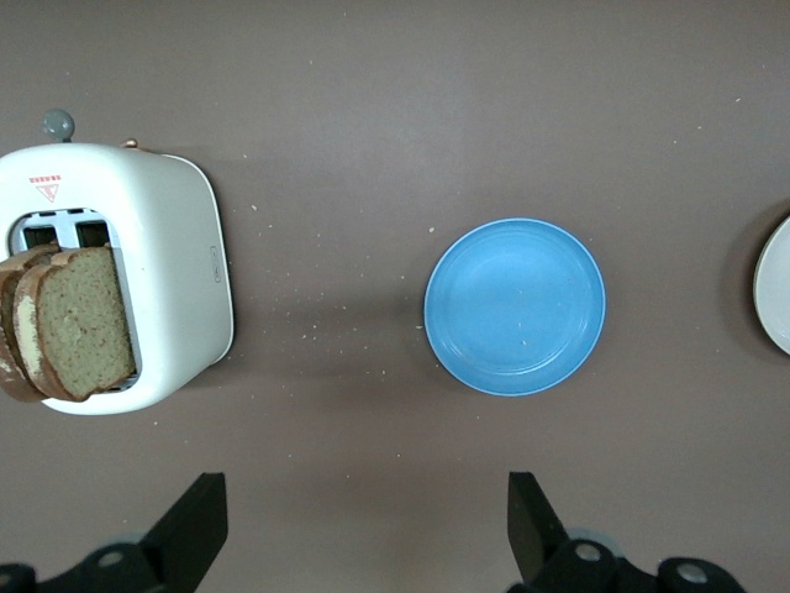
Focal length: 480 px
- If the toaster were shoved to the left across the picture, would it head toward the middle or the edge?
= the edge
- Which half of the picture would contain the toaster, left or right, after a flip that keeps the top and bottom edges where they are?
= right
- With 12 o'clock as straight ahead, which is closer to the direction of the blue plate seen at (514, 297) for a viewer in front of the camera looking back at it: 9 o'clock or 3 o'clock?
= 9 o'clock
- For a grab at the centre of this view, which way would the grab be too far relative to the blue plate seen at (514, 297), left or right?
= left
